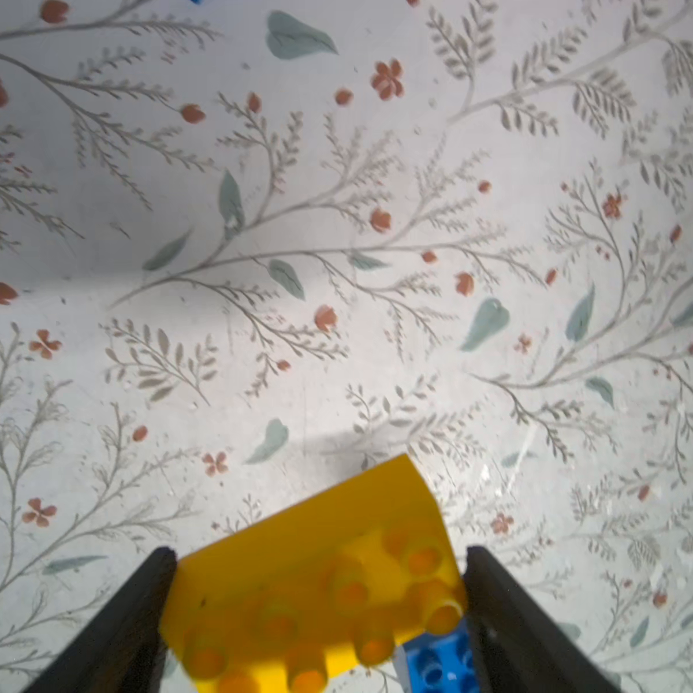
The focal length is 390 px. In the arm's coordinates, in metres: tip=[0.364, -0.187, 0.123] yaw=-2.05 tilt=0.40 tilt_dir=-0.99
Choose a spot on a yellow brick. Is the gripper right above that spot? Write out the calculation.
Yellow brick: at (303, 558)
Where the gripper would land: (316, 566)
Gap right in the picture: about -0.005 m
Gap up in the picture: about 0.010 m
Picture right, in the arm's axes = (cos(yaw), sin(yaw)) = (cos(-2.05), sin(-2.05)) = (-0.461, -0.887)
Picture up, in the arm's axes = (-sin(yaw), cos(yaw)) = (0.887, -0.461)
Move = gap right * picture right + gap up * picture up = -0.005 * (-0.461, -0.887) + 0.010 * (0.887, -0.461) = (0.011, 0.000) m
Target = tip + move = (0.364, -0.187) + (0.011, 0.000) = (0.375, -0.187) m
Length of the move = sqrt(0.011^2 + 0.000^2) = 0.011 m
Lined up (within 0.02 m)? 0.011 < 0.02, so yes
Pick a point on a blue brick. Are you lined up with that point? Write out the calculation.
Blue brick: at (437, 662)
Where the gripper would land: (316, 566)
Gap right in the picture: about 0.050 m
Gap up in the picture: about -0.062 m
Picture right, in the arm's axes = (cos(yaw), sin(yaw)) = (cos(-2.05), sin(-2.05)) = (-0.461, -0.887)
Picture up, in the arm's axes = (-sin(yaw), cos(yaw)) = (0.887, -0.461)
Move = gap right * picture right + gap up * picture up = 0.050 * (-0.461, -0.887) + (-0.062) * (0.887, -0.461) = (-0.078, -0.016) m
Target = tip + move = (0.364, -0.187) + (-0.078, -0.016) = (0.286, -0.203) m
Length of the move = sqrt((-0.078)^2 + (-0.016)^2) = 0.080 m
Lined up (within 0.02 m)? 0.080 >= 0.02, so no
